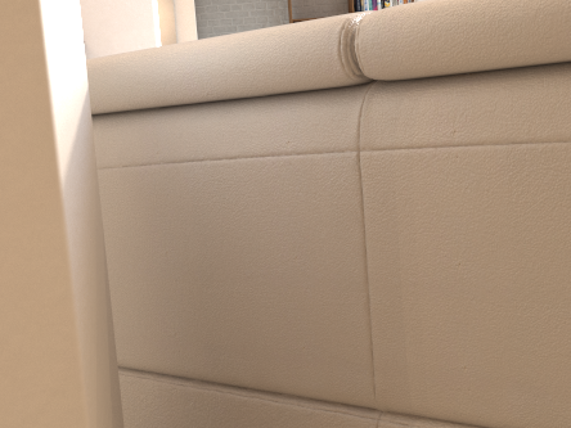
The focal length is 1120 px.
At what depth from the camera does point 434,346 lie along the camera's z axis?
1.45 m

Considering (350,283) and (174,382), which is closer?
(350,283)

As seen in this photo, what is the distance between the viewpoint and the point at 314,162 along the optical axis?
1.57 metres

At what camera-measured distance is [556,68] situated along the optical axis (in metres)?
1.32

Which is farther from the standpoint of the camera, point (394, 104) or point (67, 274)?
point (394, 104)

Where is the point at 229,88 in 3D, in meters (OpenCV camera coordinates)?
(-0.08, -0.18, 1.68)

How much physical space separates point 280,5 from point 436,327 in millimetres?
11334

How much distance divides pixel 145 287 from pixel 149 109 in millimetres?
294

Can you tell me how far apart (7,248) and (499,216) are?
0.59 meters

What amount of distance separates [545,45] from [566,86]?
52 mm

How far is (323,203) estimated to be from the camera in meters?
1.57

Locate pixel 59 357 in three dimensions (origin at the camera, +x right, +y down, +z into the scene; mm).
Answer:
(-276, 176, 1360)

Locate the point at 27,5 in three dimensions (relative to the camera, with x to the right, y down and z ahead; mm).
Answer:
(-297, -237, 1333)

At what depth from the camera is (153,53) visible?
181 cm

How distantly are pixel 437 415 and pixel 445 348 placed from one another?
0.10m

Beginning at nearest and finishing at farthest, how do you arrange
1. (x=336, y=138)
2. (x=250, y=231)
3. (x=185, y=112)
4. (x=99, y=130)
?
(x=336, y=138) → (x=250, y=231) → (x=185, y=112) → (x=99, y=130)

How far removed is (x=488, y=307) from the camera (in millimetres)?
1381

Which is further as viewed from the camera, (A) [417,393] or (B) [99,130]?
(B) [99,130]

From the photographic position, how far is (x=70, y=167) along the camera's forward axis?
1.44 meters

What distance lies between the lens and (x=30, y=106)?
1339 millimetres

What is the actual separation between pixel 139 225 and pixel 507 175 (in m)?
0.74

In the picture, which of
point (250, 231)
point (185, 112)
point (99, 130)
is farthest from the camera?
point (99, 130)

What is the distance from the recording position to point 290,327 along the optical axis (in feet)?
5.39
